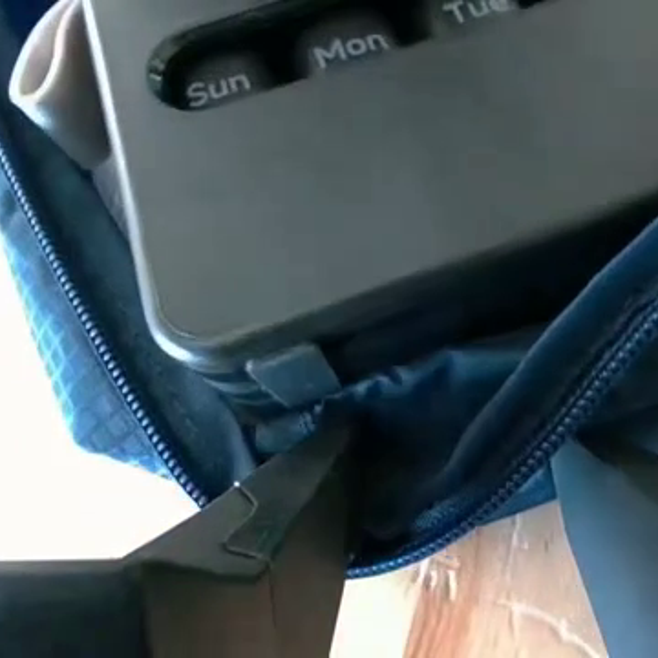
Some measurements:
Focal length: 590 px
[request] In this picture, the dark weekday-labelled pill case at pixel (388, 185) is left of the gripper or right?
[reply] left
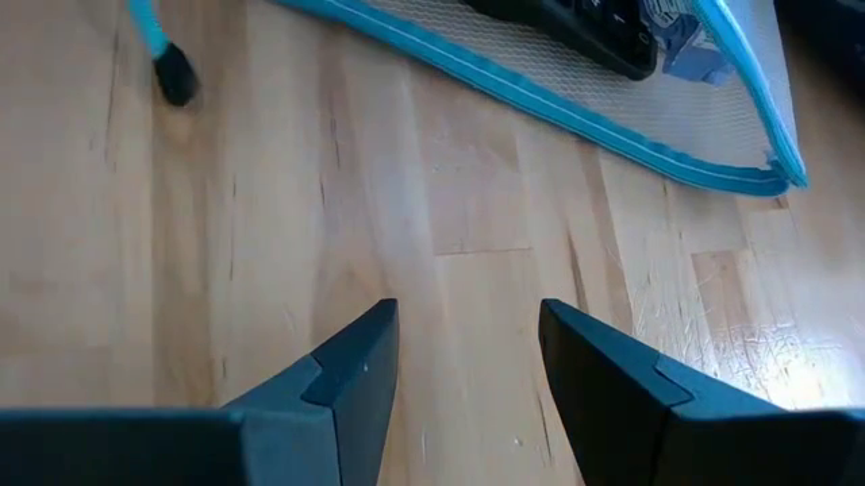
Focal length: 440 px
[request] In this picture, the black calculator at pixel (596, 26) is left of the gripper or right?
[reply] right
